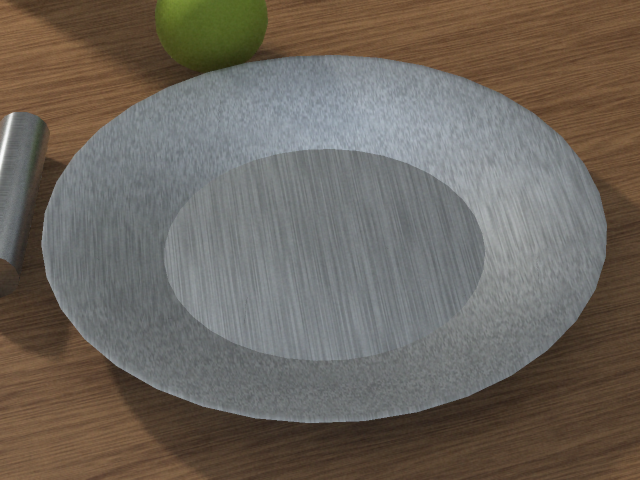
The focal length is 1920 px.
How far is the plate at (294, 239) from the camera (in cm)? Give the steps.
Physical size ≈ 26.4 cm
Opposite edges: (42, 239), (605, 239)
Size in pixels = 605 - 42 = 563 px
Depth = focal length · physical size / size in pixels = 1920 · 26.4 / 563 = 90.0 cm
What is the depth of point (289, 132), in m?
0.98
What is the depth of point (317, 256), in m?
0.92
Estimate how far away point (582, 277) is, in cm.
87.9
